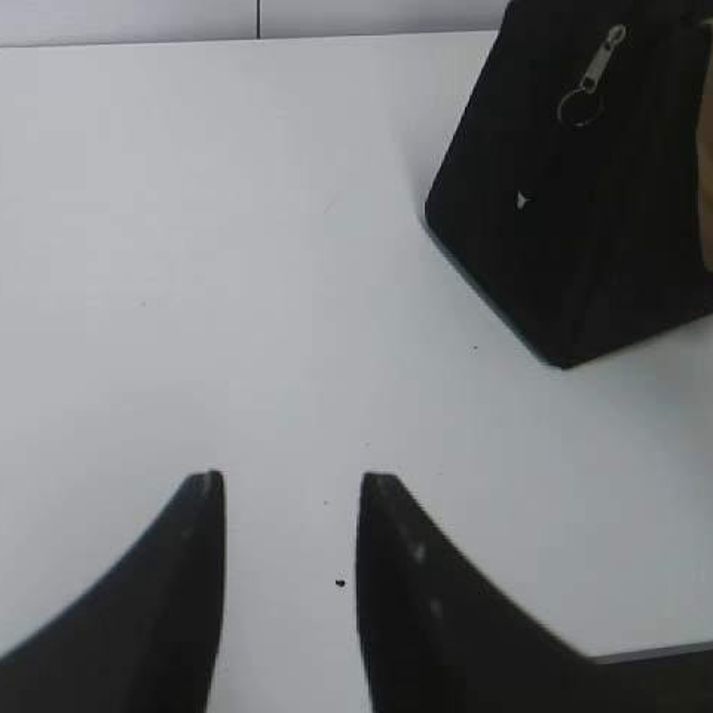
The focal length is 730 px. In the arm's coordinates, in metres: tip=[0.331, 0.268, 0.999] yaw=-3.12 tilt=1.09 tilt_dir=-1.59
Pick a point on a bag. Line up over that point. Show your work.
Bag: at (603, 193)
Where the gripper would land: below the image
Offset right in the image ~ 0.158 m
Offset up in the image ~ 0.231 m
Image right, in the arm's axes = (cos(yaw), sin(yaw)) = (cos(-3.12), sin(-3.12)) = (-1.000, -0.022)
Image up, in the arm's axes = (-sin(yaw), cos(yaw)) = (0.022, -1.000)
Move = offset right * image right + offset up * image up = 0.158 * (-1.000, -0.022) + 0.231 * (0.022, -1.000) = (-0.153, -0.234) m
Goal = tip + move = (0.331, 0.268) + (-0.153, -0.234) = (0.178, 0.034) m
Length of the move = sqrt((-0.153)**2 + (-0.234)**2) = 0.280 m
Lined up before the move (within 0.02 m)? 0.280 >= 0.02, so no
